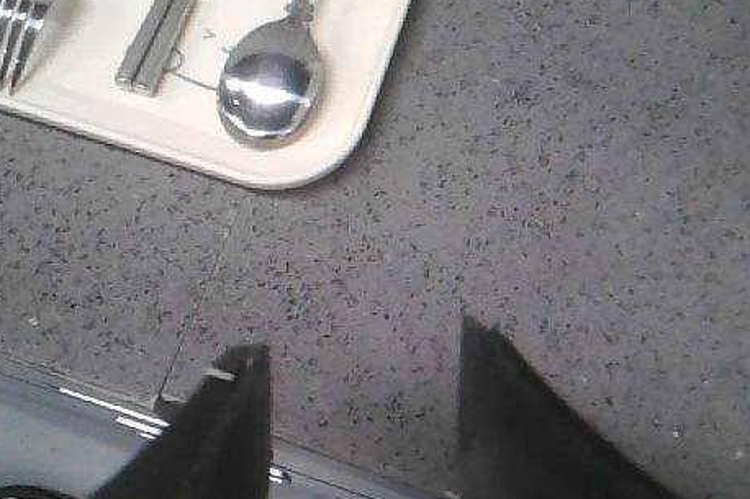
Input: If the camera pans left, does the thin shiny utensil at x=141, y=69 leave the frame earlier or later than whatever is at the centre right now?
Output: Later
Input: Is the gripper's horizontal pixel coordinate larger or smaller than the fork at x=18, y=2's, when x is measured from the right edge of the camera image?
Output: Smaller
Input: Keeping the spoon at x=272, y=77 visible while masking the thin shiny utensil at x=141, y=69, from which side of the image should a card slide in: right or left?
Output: Left
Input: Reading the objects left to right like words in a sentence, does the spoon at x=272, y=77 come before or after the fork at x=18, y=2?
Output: After
